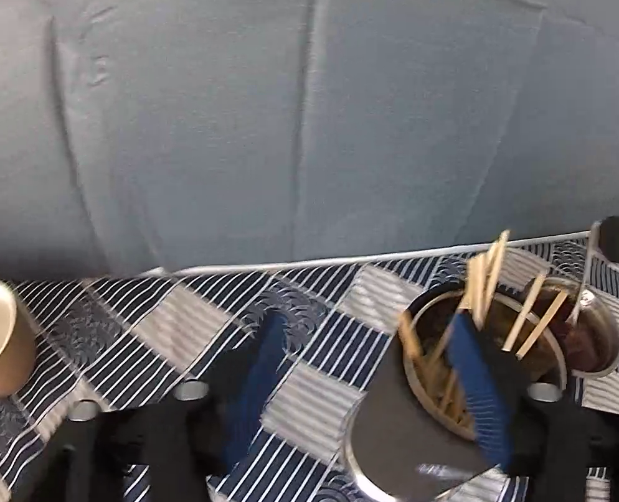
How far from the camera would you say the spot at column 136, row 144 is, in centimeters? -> 28.6 centimeters.
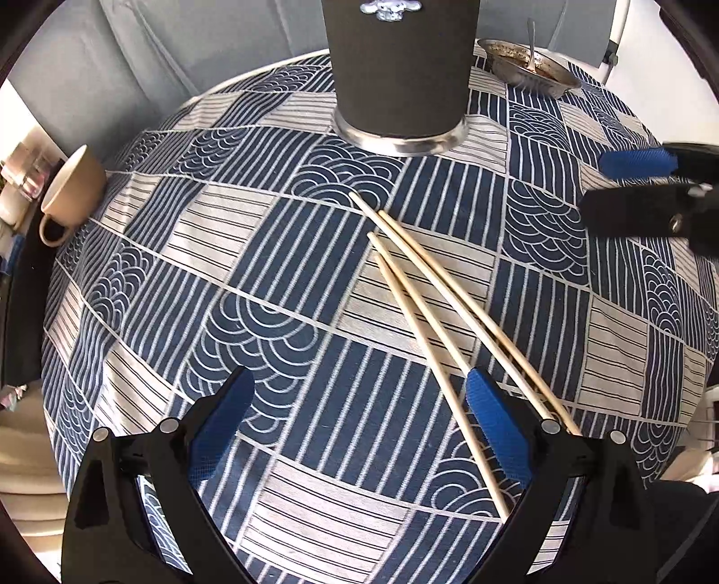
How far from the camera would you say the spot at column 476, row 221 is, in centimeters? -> 16.2 centimeters.
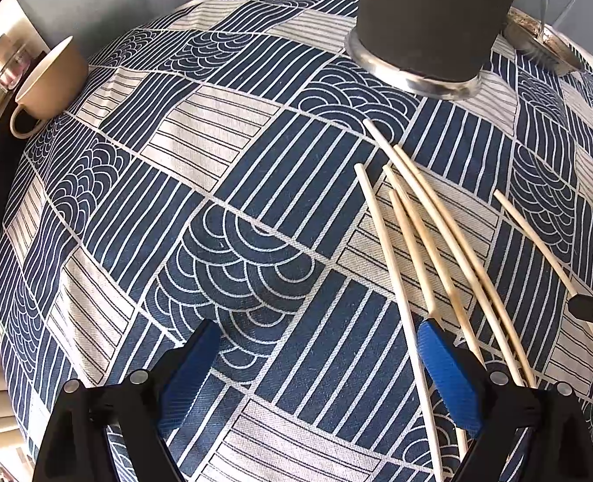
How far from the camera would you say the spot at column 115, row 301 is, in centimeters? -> 12.8 centimeters.
